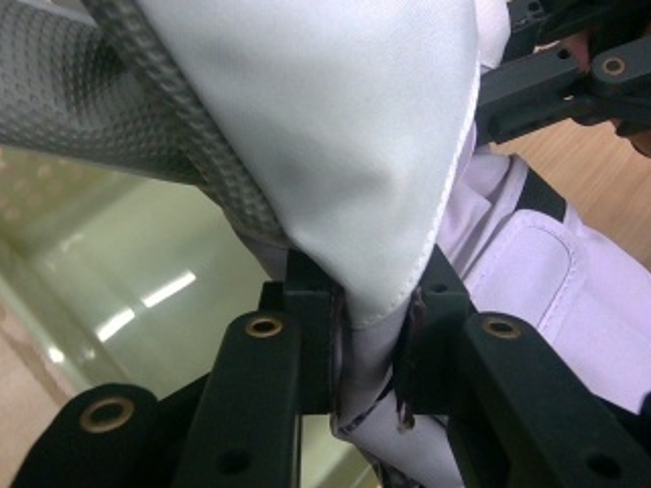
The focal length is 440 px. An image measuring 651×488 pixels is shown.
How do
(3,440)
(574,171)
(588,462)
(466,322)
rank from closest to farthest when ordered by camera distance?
(588,462)
(466,322)
(3,440)
(574,171)

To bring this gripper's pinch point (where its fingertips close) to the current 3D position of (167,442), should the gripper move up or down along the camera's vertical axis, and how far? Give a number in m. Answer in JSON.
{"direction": "down", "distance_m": 0.020}

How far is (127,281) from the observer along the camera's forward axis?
28.1 centimetres

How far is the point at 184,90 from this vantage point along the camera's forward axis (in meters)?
0.066

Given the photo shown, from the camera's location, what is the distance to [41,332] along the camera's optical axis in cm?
22.0

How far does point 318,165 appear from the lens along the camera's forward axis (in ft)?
0.233

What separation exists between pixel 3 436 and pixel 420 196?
27.5 centimetres

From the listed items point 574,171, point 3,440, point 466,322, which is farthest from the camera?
point 574,171

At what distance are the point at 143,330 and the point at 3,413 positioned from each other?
85 millimetres

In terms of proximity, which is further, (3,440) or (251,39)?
(3,440)

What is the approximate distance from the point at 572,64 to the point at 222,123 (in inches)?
3.69

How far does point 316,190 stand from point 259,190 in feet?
0.035

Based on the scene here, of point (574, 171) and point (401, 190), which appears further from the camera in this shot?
point (574, 171)

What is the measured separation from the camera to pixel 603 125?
41.4cm

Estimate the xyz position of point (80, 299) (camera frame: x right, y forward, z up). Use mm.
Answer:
(-154, 272, -35)

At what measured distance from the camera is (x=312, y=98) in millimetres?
65

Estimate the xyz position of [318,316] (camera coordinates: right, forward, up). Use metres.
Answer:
(-0.001, 0.077, -0.013)

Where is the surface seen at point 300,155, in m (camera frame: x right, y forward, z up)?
(-0.004, 0.070, 0.014)

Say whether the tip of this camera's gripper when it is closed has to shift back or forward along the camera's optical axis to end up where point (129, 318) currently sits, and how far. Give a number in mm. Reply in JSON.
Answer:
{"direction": "forward", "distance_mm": 158}

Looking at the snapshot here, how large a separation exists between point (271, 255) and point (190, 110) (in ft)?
0.119

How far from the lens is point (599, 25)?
0.446ft

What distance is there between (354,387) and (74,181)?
275mm

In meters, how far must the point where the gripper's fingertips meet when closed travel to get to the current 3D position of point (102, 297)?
0.220

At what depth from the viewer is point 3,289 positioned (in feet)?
0.732

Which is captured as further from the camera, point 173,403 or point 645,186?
point 645,186

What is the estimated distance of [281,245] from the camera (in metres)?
0.086

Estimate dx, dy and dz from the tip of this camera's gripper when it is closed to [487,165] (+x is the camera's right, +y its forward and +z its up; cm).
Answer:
(4.3, 2.3, 3.2)
